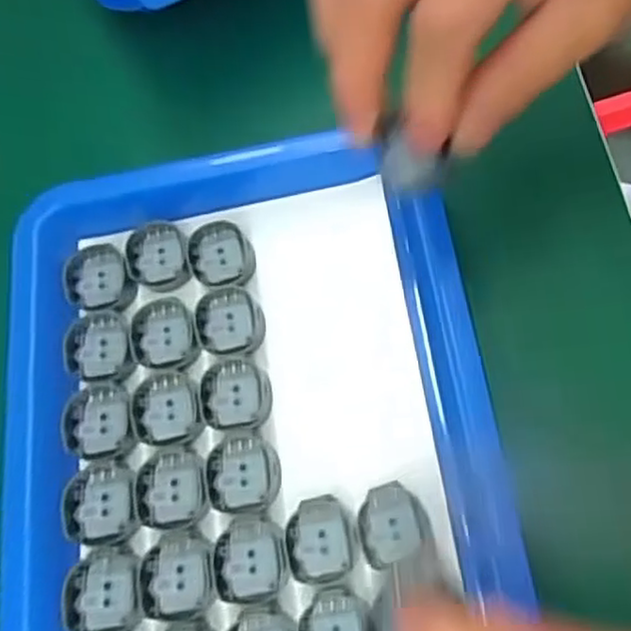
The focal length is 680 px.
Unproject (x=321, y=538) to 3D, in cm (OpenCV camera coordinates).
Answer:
(0.5, 7.7, 26.4)

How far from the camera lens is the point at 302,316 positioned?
0.306 meters

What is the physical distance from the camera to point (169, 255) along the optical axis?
304mm

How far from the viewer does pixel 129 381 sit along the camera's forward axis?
0.292 meters

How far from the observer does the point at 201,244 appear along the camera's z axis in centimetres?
30.1

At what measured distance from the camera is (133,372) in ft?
0.957

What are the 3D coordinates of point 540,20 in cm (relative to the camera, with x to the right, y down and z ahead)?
(6.8, -9.0, 18.6)

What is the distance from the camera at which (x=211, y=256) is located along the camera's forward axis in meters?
0.299

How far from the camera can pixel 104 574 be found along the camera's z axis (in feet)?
0.909

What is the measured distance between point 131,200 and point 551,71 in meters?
0.188

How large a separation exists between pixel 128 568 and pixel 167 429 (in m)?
0.048

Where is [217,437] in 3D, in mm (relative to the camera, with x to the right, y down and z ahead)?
(-34, 42, 276)

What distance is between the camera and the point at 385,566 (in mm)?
257

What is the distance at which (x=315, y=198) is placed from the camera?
0.305 metres
